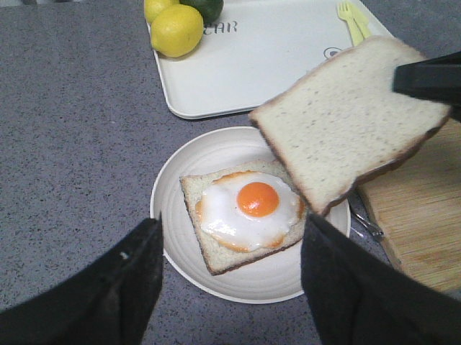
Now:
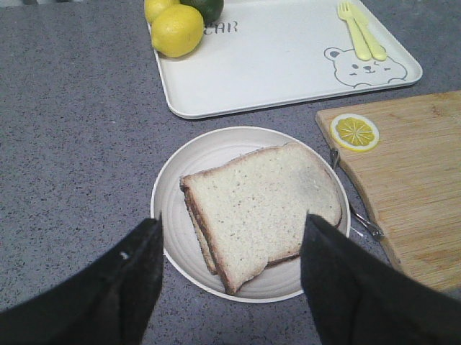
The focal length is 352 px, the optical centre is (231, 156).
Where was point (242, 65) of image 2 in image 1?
[242, 65]
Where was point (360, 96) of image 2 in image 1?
hidden
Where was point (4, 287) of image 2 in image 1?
[3, 288]
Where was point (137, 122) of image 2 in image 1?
[137, 122]
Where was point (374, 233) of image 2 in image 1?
[375, 234]
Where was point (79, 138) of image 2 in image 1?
[78, 138]
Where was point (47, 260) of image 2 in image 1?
[47, 261]
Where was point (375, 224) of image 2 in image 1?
[375, 224]
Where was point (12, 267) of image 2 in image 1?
[11, 268]
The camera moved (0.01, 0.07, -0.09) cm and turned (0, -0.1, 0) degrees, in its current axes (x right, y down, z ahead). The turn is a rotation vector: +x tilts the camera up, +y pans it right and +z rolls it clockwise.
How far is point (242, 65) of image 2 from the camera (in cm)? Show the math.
In image 1: (242, 65)
Lens distortion: small
Without the rotation = (242, 65) rotated by (0, 0.1, 0) degrees = (243, 65)
Parallax in x = 243 - 242 = 1 px, too small to triangulate
Depth ≈ 52.0 cm
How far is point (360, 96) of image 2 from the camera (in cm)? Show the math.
In image 1: hidden, so can't triangulate
Depth ≈ 49.9 cm
